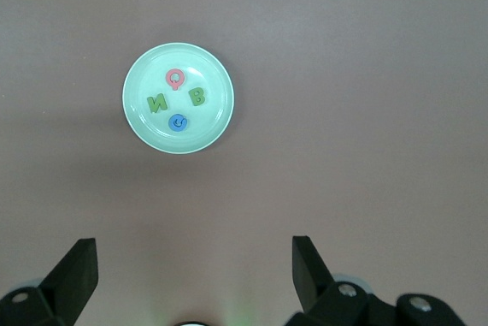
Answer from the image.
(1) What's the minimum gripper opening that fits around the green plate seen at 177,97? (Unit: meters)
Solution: 0.198
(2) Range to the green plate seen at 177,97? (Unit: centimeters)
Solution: 60.8
